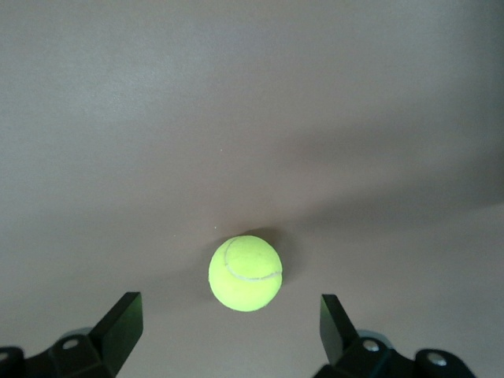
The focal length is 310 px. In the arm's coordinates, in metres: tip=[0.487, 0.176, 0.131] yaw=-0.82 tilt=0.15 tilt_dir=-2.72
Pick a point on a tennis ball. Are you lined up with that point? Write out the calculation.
Tennis ball: pixel (246, 265)
Where the gripper would land: (247, 217)
Gap right in the picture ≈ 0.001 m
Gap up in the picture ≈ -0.018 m
Picture right, in the arm's axes = (cos(yaw), sin(yaw)) = (cos(-0.82), sin(-0.82)) = (0.682, -0.731)
Picture up, in the arm's axes = (-sin(yaw), cos(yaw)) = (0.731, 0.682)
Move = gap right × picture right + gap up × picture up = 0.001 × (0.682, -0.731) + (-0.018) × (0.731, 0.682) = (-0.012, -0.013) m
Target = tip + move = (0.487, 0.176) + (-0.012, -0.013) = (0.475, 0.163) m
Distance to move = √((-0.012)² + (-0.013)²) = 0.018 m
Lined up (within 0.02 m)? 0.018 < 0.02, so yes
